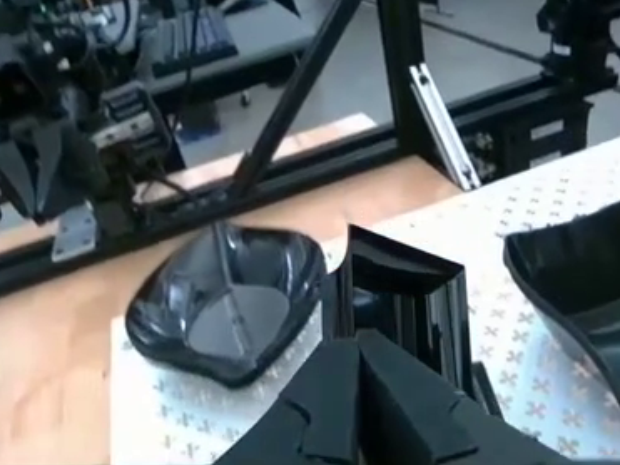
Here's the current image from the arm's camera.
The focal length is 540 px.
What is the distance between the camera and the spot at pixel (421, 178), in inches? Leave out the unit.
24.2
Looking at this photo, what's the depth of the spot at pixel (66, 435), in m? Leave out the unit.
0.402
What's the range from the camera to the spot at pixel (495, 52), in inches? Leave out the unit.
125.5
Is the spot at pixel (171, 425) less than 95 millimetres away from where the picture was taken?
nope
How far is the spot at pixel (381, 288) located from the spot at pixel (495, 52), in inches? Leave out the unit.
134.3
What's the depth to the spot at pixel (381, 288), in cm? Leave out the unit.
12.0
